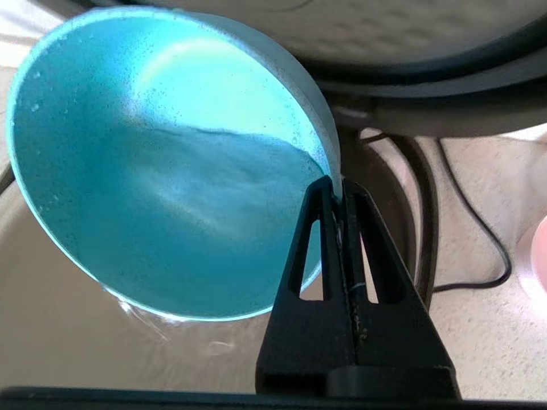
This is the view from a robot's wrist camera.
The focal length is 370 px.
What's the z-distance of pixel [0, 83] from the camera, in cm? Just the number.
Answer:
44.9
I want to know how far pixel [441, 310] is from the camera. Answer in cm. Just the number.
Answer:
39.8
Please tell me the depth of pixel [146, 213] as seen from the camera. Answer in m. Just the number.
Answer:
0.184
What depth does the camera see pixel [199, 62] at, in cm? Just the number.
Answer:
15.4
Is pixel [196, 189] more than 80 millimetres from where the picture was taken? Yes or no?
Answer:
yes
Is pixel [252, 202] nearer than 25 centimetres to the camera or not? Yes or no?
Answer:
yes
